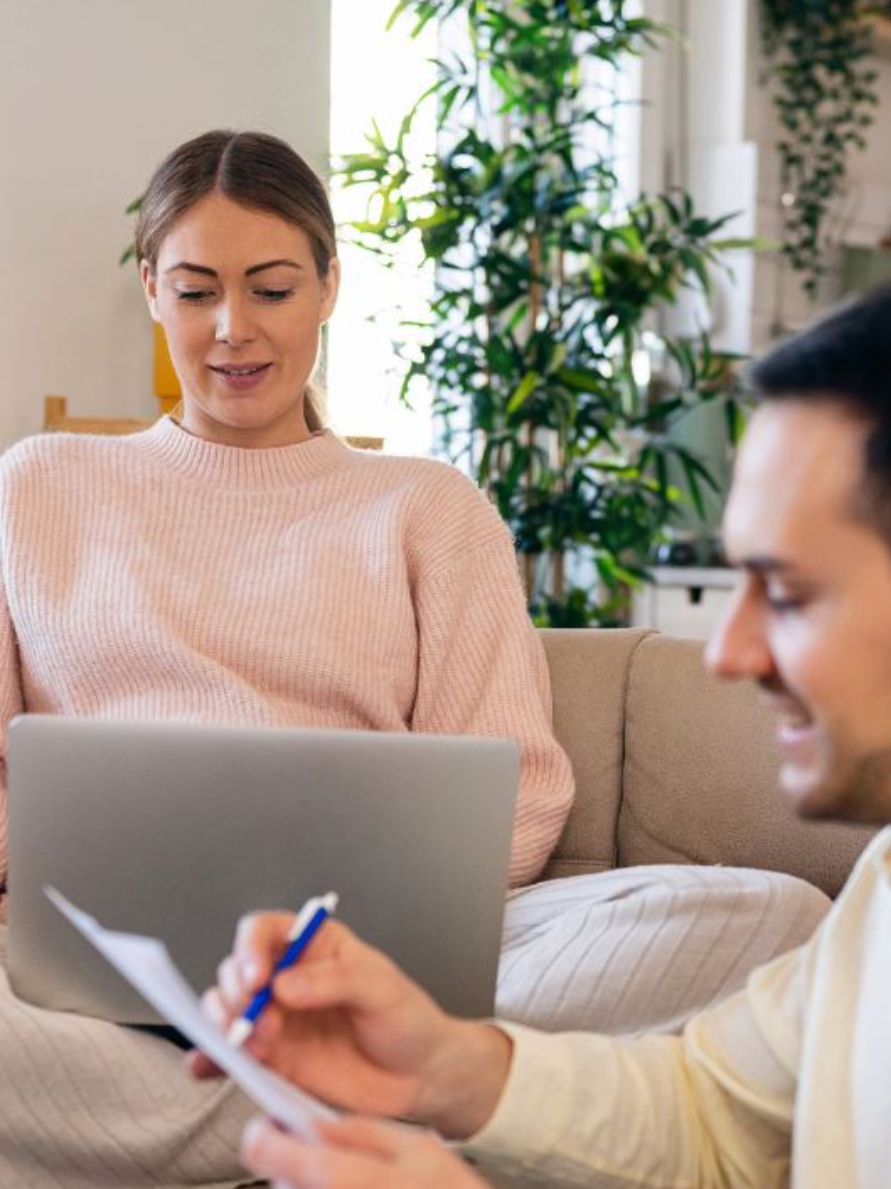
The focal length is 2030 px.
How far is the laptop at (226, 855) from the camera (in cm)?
147.7
